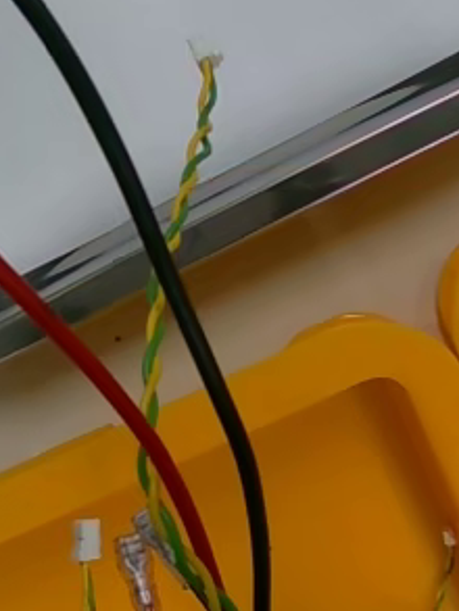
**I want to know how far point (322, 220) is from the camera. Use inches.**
From the viewpoint of this photo, point (322, 220) is 10.8 in away.

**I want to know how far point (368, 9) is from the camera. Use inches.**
From the viewpoint of this photo, point (368, 9) is 10.3 in away.

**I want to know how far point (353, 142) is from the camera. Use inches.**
From the viewpoint of this photo, point (353, 142) is 9.5 in away.

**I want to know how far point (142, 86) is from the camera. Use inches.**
From the viewpoint of this photo, point (142, 86) is 10.7 in away.

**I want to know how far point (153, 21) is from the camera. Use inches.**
From the viewpoint of this photo, point (153, 21) is 10.6 in away.

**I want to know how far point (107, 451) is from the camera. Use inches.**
From the viewpoint of this photo, point (107, 451) is 8.7 in away.

